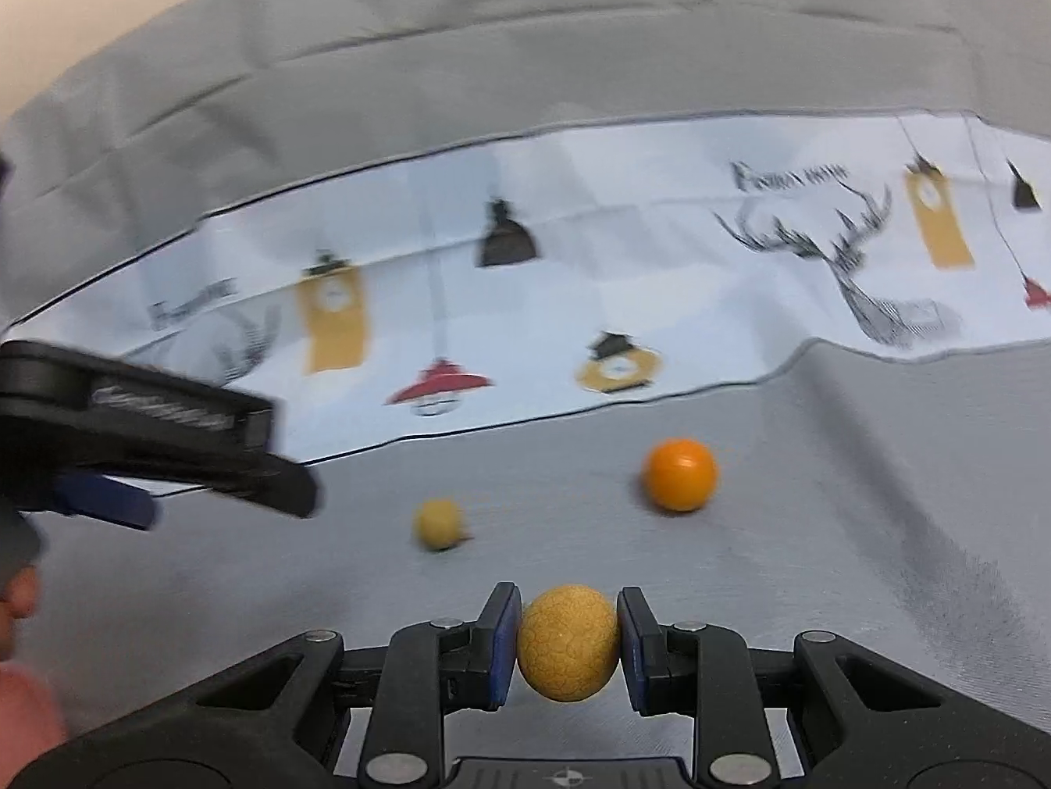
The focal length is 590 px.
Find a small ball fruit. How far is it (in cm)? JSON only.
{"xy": [439, 523], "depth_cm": 30.2}
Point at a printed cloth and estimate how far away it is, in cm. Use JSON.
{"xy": [654, 291], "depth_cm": 49.0}
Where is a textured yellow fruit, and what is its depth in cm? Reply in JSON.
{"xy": [568, 652], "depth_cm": 11.9}
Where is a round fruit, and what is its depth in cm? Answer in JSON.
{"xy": [679, 475], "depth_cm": 29.8}
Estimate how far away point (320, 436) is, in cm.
41.7
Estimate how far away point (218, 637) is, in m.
0.272
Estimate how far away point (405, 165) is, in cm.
47.0
